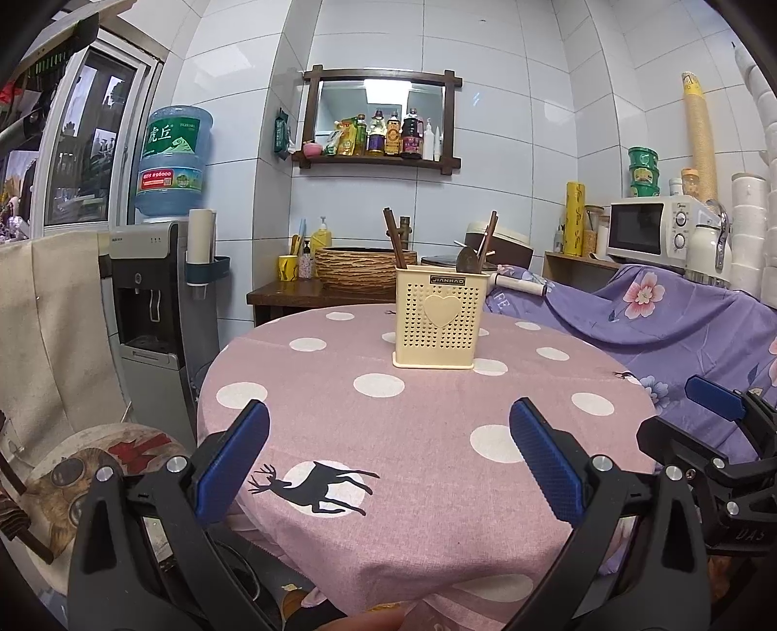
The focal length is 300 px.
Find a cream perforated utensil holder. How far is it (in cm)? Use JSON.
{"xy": [438, 301], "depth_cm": 43.7}
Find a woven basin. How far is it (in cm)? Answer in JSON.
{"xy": [363, 270], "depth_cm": 95.9}
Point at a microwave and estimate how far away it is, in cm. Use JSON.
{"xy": [635, 240], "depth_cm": 81.9}
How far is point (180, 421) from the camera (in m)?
0.814
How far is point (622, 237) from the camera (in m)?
0.891
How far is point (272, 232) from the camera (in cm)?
113.2
